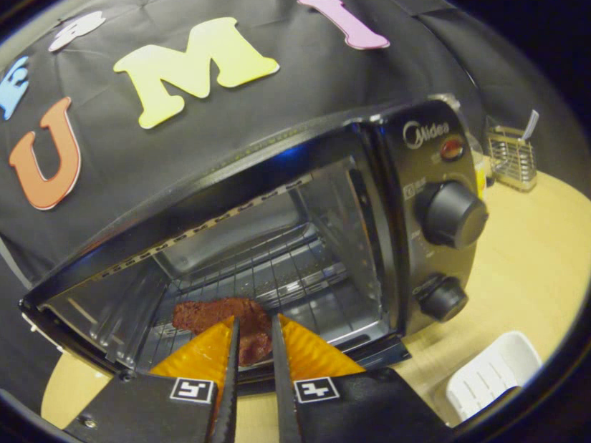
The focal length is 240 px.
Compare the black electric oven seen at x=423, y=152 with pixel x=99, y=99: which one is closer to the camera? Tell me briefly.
the black electric oven seen at x=423, y=152
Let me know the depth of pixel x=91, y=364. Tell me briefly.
Estimated at 11.1 cm.
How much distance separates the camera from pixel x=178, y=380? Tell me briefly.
Around 5.7 cm.
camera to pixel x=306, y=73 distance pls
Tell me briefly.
About 42.6 cm.
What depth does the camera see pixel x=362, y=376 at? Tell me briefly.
Approximately 6.5 cm.
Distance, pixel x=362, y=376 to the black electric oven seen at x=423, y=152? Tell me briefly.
Close to 10.7 cm.
